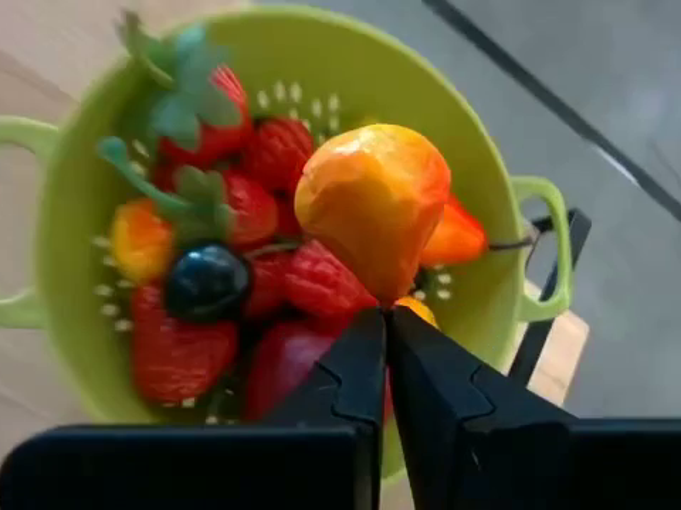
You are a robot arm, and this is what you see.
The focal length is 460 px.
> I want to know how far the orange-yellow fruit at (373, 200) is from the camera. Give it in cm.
9 cm.
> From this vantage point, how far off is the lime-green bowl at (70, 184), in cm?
13 cm.
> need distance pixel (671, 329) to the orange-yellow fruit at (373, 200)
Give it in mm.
2034 mm.
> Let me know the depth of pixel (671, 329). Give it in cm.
169 cm.
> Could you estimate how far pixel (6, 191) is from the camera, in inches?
7 in.
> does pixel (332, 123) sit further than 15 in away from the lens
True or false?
False.
